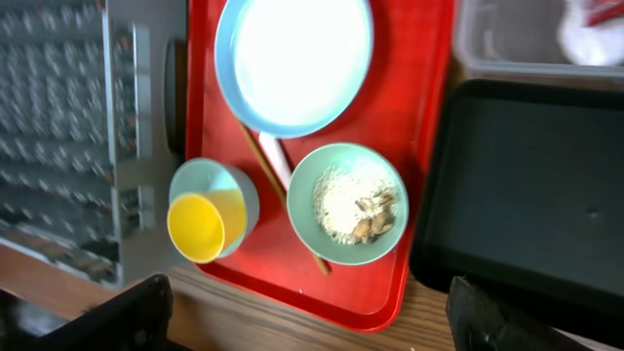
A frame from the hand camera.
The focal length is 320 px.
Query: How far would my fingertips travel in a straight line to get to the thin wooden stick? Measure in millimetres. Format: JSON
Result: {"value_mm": 301}
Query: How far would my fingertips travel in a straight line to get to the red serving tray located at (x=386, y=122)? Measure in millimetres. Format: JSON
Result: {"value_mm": 256}
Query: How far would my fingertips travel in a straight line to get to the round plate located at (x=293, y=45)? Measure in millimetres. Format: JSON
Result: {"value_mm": 307}
